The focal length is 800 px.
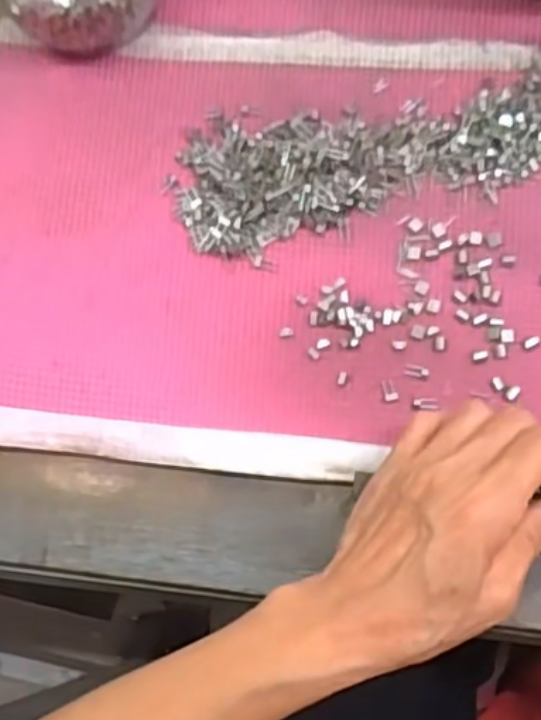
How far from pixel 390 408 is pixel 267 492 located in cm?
7.3

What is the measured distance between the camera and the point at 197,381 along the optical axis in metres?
0.409

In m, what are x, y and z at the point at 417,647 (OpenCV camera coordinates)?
(0.057, 0.111, 0.292)

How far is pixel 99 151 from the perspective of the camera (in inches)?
18.28

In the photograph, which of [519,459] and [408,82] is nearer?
[519,459]

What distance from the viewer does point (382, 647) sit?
0.292 meters

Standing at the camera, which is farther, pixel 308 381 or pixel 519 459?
pixel 308 381

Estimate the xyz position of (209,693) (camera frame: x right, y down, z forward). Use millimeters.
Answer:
(-25, 134, 303)

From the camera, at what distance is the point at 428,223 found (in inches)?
16.85

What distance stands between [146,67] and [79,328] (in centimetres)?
15.0

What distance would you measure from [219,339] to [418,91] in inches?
6.63

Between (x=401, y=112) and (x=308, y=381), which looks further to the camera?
(x=401, y=112)

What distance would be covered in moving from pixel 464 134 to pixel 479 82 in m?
0.033

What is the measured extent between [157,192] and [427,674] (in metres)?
0.363

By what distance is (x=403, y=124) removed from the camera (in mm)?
448

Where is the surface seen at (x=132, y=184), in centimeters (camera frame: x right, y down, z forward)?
(-7.1, -8.6, 45.5)

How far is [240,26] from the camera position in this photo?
486mm

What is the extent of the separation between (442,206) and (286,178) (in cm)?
8.1

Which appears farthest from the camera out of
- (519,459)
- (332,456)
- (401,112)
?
(401,112)

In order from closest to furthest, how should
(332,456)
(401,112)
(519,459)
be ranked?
(519,459) < (332,456) < (401,112)

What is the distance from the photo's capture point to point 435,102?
17.81 inches

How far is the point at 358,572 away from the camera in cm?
30.9

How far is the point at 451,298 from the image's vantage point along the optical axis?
0.410 metres
